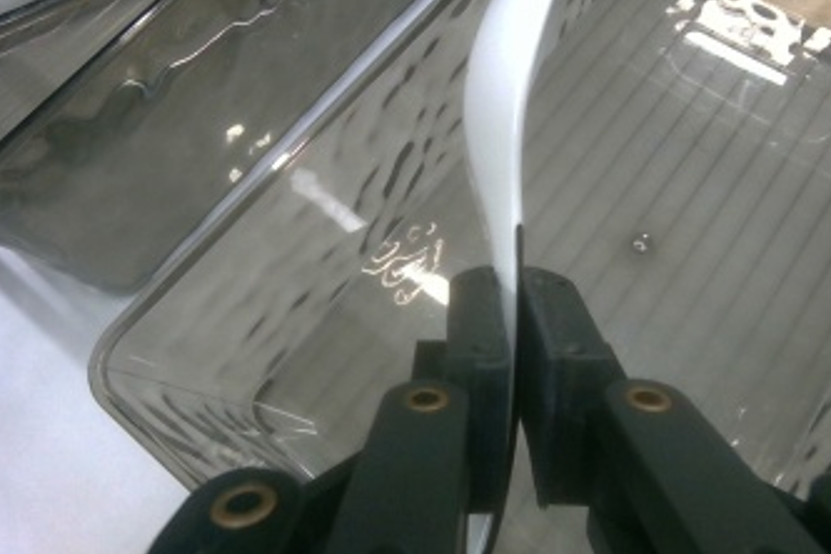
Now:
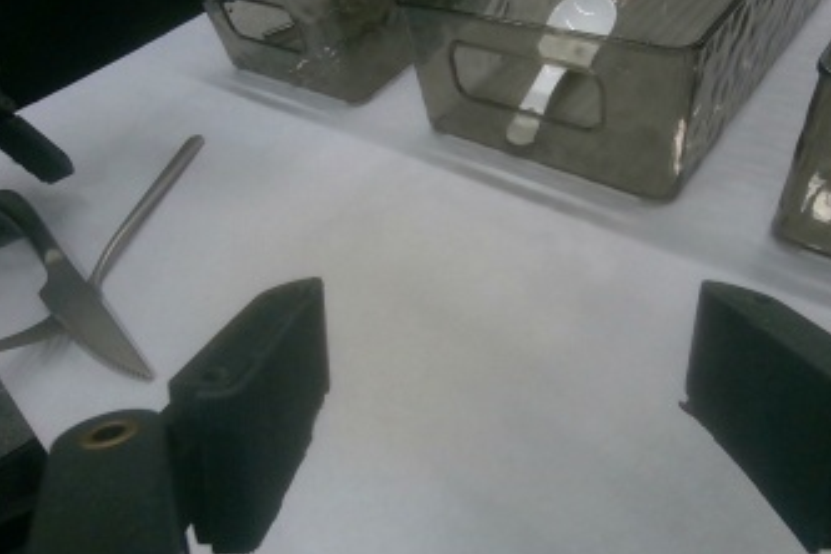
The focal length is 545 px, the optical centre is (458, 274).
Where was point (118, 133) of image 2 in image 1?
out of view
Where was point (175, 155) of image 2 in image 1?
out of view
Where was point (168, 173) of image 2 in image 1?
out of view
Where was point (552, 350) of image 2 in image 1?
out of view
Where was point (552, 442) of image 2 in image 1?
out of view
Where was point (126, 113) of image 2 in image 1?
out of view
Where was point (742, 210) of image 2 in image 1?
out of view
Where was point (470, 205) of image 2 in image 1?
out of view
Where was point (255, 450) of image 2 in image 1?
on the gripper
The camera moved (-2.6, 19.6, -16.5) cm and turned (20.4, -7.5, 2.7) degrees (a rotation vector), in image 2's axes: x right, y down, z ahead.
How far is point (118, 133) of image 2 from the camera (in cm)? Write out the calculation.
Same point in image 1: out of view, so can't triangulate
Estimated depth ≈ 39.2 cm
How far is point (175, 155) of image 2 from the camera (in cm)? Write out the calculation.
Same point in image 1: out of view, so can't triangulate
Estimated depth ≈ 35.3 cm
